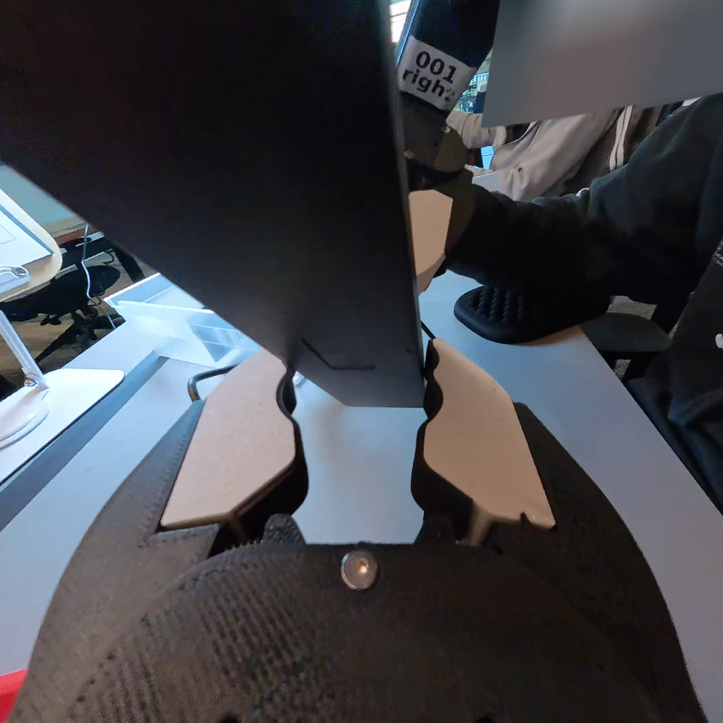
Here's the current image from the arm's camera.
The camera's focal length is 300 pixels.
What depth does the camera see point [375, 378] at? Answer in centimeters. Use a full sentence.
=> The z-distance from the camera to point [375, 378] is 11.3 centimeters.
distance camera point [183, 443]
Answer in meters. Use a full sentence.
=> Along the camera's viewing axis, point [183, 443] is 0.076 meters out.
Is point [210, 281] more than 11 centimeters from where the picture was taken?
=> nope
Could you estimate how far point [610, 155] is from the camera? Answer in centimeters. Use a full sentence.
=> Point [610, 155] has a depth from the camera of 77.3 centimeters.
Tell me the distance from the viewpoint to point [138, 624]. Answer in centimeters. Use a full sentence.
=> The distance from the camera to point [138, 624] is 4.4 centimeters.
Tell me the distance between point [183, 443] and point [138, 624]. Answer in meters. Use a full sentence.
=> The segment joining point [183, 443] and point [138, 624] has a length of 0.039 meters.
